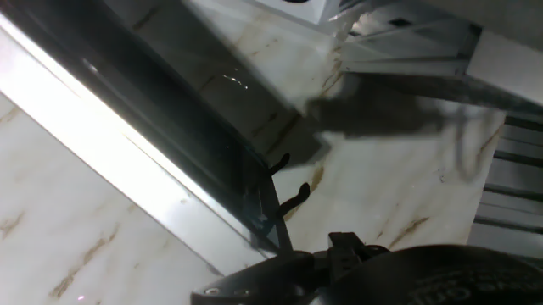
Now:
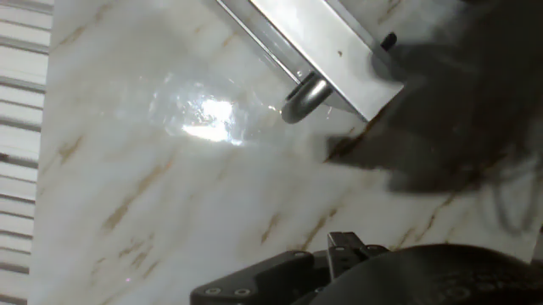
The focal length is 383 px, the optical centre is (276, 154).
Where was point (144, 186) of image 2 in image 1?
[89, 258]
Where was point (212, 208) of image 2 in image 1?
[157, 275]
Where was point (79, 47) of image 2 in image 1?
[16, 127]
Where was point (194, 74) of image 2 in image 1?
hidden
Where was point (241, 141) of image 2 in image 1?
hidden
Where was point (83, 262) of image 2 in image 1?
out of view
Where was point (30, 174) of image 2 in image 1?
out of view
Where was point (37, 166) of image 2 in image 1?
out of view
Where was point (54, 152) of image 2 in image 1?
out of view
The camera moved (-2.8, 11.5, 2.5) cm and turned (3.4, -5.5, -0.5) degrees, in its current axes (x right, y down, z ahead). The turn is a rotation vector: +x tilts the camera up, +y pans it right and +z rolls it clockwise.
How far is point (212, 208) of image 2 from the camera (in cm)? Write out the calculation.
In image 1: (157, 275)
Lens distortion: small
With the camera's turn undone = (157, 275) rotated by (-3.4, 5.5, 0.5) degrees = (193, 296)
Parallax in y = 296 - 208 = 88 px
Pixels from centre = 296 - 154 = 142 px
Depth = (focal length × move down - pixels from centre × move ahead) / parallax = (383 × 11.5 - 142 × 2.5) / 88 = (4404.5 - 355) / 88 = 4049.5 / 88 = 46.0 cm
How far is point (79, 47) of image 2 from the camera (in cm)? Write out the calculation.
In image 1: (16, 127)
Lens distortion: small
With the camera's turn undone = (16, 127) rotated by (-3.4, 5.5, 0.5) degrees = (67, 149)
Parallax in y = 149 - 47 = 102 px
Pixels from centre = 149 - 154 = -5 px
Depth = (focal length × move down - pixels from centre × move ahead) / parallax = (383 × 11.5 - (-5) × 2.5) / 102 = (4404.5 - (-12.5)) / 102 = 4417 / 102 = 43.3 cm
